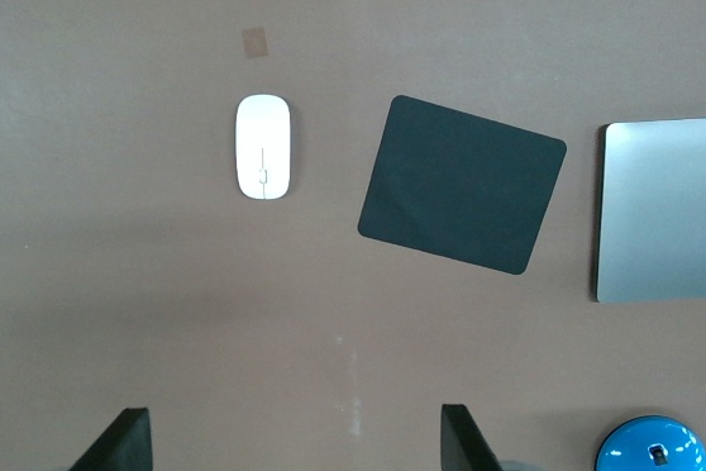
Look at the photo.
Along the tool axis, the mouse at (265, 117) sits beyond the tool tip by 37.5 cm.
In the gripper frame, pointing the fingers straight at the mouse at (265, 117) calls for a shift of 5.9 cm to the left and 15.0 cm up.
